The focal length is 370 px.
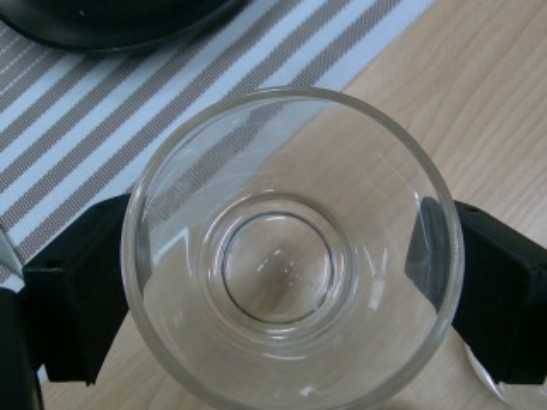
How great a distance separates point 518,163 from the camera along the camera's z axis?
0.204m

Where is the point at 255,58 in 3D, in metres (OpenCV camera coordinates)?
(-0.011, -0.089, 0.224)

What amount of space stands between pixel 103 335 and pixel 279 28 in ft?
0.682

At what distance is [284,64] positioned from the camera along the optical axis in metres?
0.223

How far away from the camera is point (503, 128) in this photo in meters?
0.209

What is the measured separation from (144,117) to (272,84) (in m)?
0.080

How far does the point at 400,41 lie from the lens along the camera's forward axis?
0.732 feet

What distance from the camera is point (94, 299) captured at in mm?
72

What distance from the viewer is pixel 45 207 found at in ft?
0.689

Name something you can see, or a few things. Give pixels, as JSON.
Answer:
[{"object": "clear drinking glass", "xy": [293, 248]}]

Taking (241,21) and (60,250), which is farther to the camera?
(241,21)

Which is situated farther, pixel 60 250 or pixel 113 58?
pixel 113 58

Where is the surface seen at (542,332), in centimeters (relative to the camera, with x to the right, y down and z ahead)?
(5.0, 2.4, 7.2)

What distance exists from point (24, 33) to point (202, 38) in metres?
0.109

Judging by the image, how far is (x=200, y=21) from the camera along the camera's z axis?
0.683 ft

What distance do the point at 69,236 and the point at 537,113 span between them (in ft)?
0.774

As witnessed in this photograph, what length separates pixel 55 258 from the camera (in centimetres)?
6.6

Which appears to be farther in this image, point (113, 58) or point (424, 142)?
point (113, 58)
